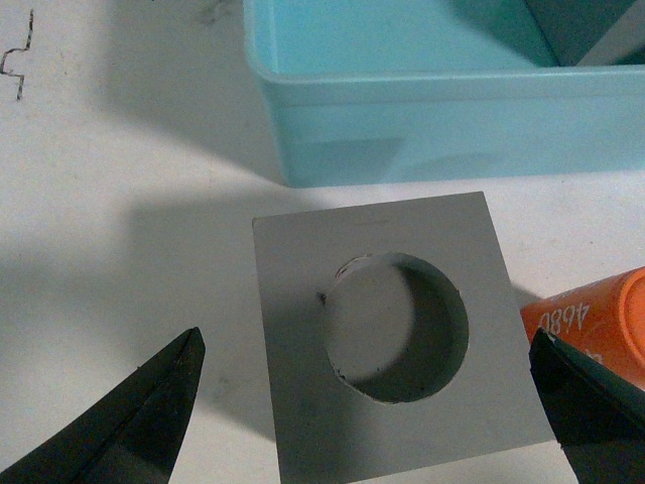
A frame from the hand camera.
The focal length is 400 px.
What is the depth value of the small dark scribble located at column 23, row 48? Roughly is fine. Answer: 26 centimetres.
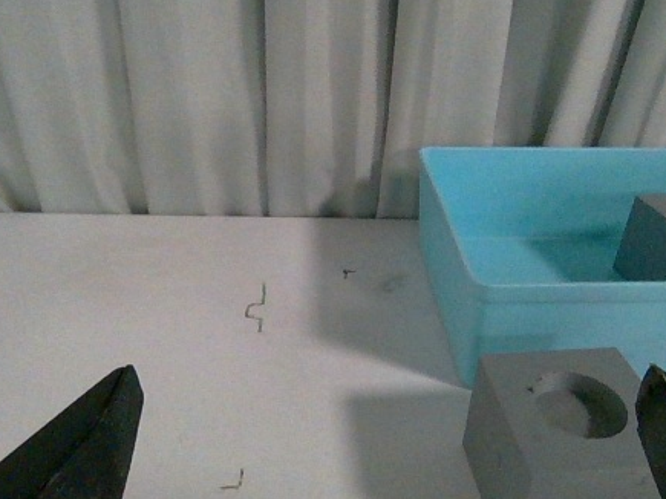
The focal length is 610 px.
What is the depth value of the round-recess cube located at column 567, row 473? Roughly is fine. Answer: 30 centimetres.
